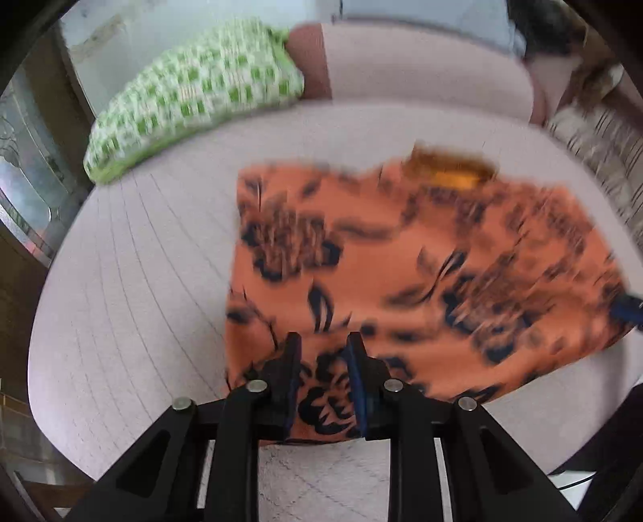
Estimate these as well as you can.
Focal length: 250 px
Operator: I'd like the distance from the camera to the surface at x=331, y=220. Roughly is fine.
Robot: 19 cm
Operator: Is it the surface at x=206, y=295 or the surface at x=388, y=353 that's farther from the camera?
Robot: the surface at x=206, y=295
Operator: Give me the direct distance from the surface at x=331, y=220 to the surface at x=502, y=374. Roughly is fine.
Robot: 17 cm
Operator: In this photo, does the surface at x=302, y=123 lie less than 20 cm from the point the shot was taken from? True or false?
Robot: false
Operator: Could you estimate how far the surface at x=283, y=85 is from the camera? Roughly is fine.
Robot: 37 cm
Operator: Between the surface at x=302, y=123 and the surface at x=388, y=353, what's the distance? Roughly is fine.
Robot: 40 cm
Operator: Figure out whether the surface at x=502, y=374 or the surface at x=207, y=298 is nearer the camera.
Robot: the surface at x=502, y=374
